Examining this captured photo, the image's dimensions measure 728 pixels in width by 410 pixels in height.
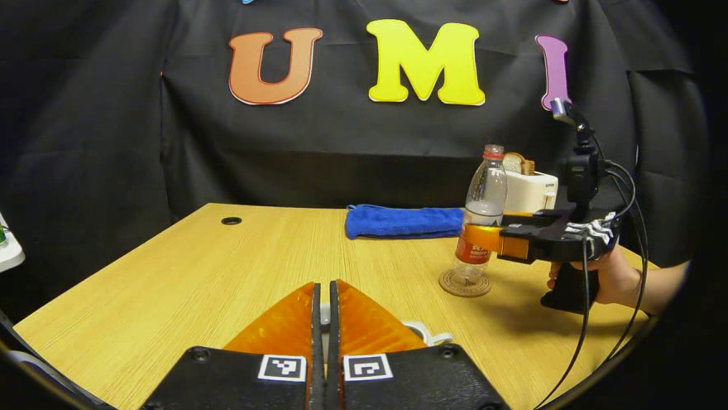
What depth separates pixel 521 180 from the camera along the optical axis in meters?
0.53

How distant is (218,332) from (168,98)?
0.82 m

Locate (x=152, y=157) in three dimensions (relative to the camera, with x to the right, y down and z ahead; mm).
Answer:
(-660, -151, 624)

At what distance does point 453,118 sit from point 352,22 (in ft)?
1.45

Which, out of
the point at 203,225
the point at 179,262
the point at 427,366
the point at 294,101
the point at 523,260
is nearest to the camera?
the point at 427,366

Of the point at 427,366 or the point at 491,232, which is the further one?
the point at 491,232

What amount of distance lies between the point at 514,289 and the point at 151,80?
1.10 meters

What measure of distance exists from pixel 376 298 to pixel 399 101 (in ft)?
1.86

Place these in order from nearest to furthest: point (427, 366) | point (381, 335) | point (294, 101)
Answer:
point (427, 366) < point (381, 335) < point (294, 101)

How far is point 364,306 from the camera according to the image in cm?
12.9

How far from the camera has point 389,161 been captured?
70.0 centimetres

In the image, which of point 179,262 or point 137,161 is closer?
point 179,262

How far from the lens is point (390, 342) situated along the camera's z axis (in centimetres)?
9.6

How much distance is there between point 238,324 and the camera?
0.867 feet

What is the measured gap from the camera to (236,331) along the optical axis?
25.0cm

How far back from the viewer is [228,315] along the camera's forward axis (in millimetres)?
274

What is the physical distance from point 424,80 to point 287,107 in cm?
39.8

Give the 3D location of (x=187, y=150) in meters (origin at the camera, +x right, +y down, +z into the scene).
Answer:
(-0.566, -0.189, 0.697)

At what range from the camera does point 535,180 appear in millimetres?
496

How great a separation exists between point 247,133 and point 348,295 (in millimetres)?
693

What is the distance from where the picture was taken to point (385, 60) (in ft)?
2.08

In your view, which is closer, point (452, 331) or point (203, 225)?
point (452, 331)

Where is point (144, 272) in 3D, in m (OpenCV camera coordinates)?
(-0.344, 0.140, 0.305)
